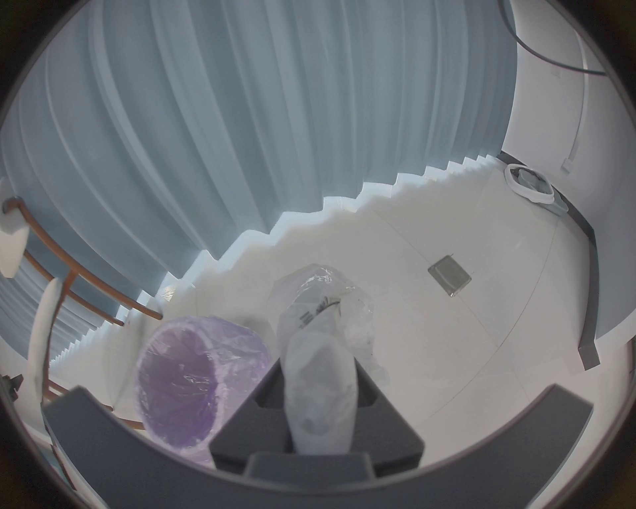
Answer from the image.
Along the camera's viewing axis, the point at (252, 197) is 0.531 metres out.
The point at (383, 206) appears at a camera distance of 0.707 metres.
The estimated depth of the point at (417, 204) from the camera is 0.685 metres.
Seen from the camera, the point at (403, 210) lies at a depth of 0.675 metres.
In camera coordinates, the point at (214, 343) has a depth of 0.225 metres.
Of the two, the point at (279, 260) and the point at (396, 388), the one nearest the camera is the point at (396, 388).
